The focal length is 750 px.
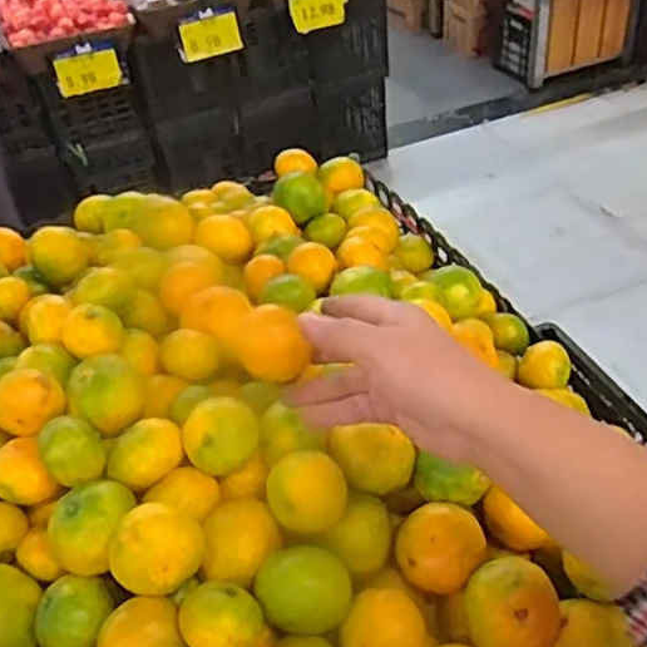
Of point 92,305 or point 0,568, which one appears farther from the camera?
point 92,305

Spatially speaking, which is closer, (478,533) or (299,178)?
(478,533)

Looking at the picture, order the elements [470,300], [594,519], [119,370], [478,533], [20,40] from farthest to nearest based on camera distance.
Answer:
[20,40]
[470,300]
[119,370]
[478,533]
[594,519]

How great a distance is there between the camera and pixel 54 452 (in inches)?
18.55

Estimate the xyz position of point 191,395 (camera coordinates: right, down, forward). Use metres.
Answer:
(-0.094, 0.051, 0.534)

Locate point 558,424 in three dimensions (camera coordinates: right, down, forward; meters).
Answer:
(0.107, 0.046, 0.339)

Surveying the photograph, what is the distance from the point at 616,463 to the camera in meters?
0.328

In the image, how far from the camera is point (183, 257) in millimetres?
683

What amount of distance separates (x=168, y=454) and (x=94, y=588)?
91 millimetres

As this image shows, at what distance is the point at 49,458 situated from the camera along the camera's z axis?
47.2 cm

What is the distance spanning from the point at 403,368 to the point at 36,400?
0.890 ft

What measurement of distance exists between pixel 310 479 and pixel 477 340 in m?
0.220

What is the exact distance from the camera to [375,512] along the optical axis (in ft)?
1.543

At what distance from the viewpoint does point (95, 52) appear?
2.679m

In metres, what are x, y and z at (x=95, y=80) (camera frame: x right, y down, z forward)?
(-0.812, -0.866, 2.713)

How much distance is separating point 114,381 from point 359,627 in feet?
0.769

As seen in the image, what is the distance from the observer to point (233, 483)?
50.4cm

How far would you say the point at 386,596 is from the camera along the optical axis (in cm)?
43.7

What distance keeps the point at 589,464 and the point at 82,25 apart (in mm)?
2748

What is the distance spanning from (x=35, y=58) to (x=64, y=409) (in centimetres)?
249.0

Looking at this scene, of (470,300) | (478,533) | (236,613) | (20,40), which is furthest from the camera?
(20,40)

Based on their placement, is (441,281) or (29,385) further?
(441,281)

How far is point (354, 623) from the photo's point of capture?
43.4cm
